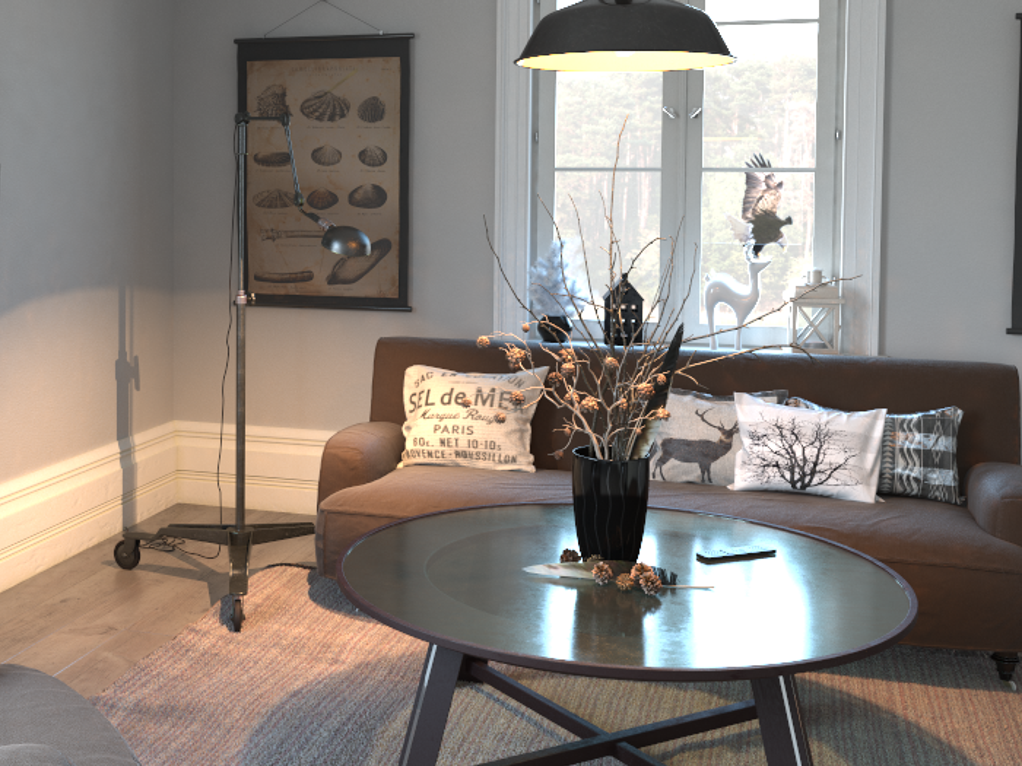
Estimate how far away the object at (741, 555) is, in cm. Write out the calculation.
Endpoints: (695, 558), (776, 554)
True size: about 19.7 cm
Apparent size = sqrt((776 - 695)^2 + (558 - 554)^2) = 81 px
Focal length: about 1290 px
Distance = focal length * true size / apparent size = 1290 * 19.7 / 81 = 313.7 cm
